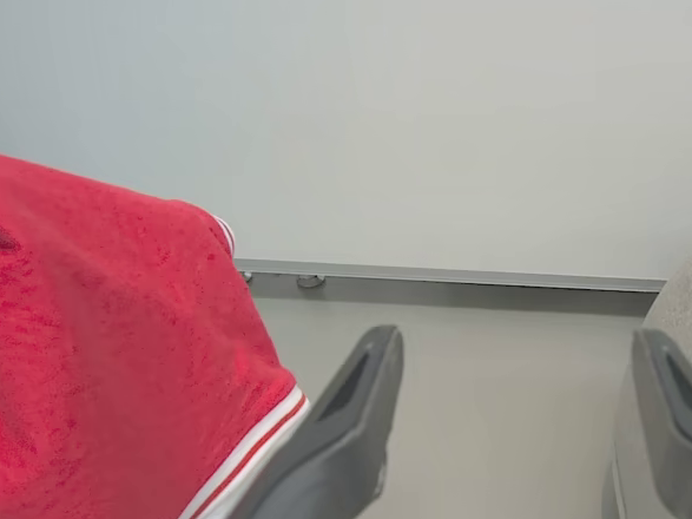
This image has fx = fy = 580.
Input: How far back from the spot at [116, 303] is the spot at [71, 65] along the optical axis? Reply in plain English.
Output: Roughly 46.8 centimetres farther from the camera.
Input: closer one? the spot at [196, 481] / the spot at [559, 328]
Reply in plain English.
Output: Closer: the spot at [196, 481]
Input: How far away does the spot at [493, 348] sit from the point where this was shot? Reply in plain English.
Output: The spot at [493, 348] sits about 71.3 centimetres away.
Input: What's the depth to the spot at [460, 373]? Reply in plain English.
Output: Looks like 68.8 centimetres.
